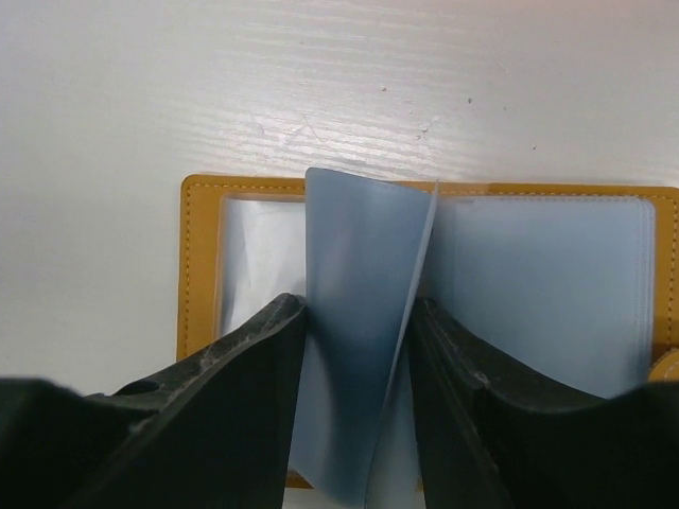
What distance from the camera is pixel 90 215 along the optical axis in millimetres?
164

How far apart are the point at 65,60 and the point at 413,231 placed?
13.4 centimetres

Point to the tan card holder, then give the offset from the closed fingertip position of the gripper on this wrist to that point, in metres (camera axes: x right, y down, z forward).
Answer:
[554, 196], offset (0.065, -0.036, -0.004)

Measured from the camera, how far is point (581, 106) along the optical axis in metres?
0.143

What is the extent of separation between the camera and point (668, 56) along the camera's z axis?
139mm

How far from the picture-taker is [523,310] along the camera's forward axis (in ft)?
0.477

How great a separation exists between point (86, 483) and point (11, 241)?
6.44 inches

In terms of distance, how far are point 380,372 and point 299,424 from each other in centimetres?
3.6

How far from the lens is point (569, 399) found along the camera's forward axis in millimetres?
70

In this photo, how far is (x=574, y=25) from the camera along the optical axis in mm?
142

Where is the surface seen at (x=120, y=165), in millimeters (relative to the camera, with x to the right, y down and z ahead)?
(-76, -31, 162)

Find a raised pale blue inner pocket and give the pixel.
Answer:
(363,255)

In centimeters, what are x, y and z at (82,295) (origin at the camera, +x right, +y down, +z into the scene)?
(-9.1, 1.4, 16.6)

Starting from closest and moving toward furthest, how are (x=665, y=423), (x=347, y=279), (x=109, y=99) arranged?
(x=665, y=423) → (x=347, y=279) → (x=109, y=99)

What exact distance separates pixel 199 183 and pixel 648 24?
0.156 meters

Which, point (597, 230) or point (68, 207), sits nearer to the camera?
point (597, 230)

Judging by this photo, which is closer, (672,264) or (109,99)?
(672,264)

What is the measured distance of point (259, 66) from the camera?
0.155 meters

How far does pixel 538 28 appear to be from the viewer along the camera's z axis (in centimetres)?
14.3
